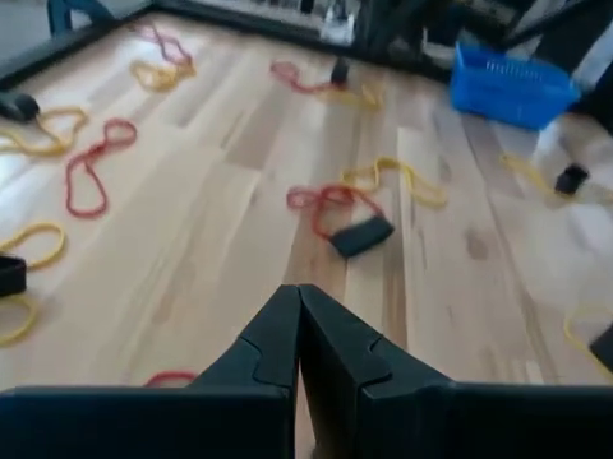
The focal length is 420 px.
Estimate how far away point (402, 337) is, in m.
0.269
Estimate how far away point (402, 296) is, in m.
0.296
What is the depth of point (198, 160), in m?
0.384
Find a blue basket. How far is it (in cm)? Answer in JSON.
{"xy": [517, 91], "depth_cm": 53.2}
